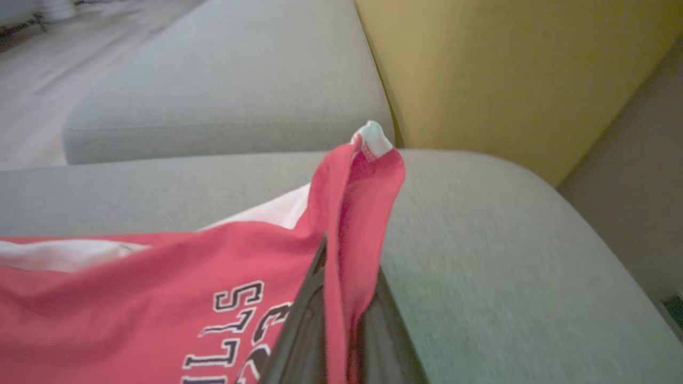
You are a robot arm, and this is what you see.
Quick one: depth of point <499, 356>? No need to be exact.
About 155 millimetres.
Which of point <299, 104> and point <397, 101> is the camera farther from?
Point <397, 101>.
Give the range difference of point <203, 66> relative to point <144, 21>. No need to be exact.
About -1512 millimetres.
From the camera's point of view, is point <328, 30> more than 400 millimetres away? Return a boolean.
True
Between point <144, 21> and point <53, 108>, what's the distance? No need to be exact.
About 1390 millimetres.
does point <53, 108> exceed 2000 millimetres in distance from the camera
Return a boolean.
False
